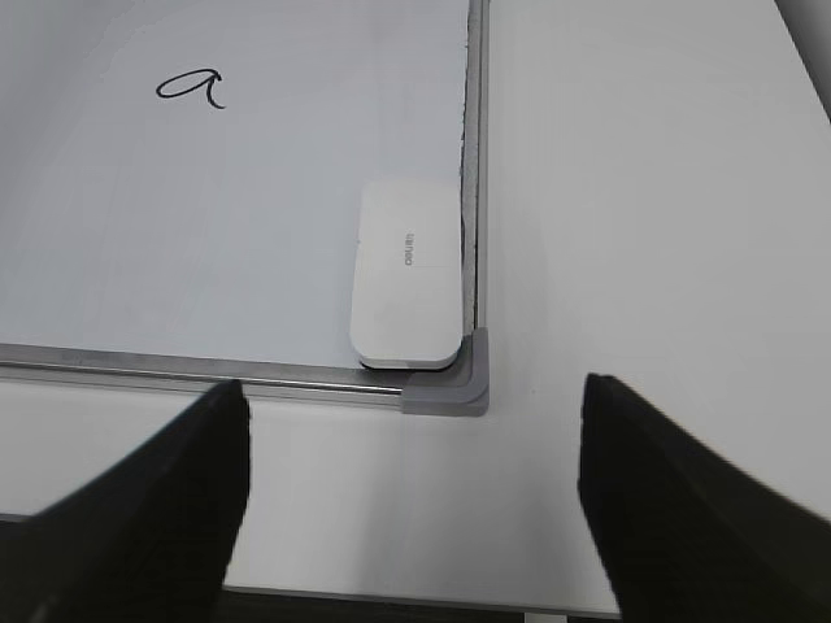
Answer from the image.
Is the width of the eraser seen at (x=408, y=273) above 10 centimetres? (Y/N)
N.
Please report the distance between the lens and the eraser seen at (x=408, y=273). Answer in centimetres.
Maybe 35.8 centimetres.
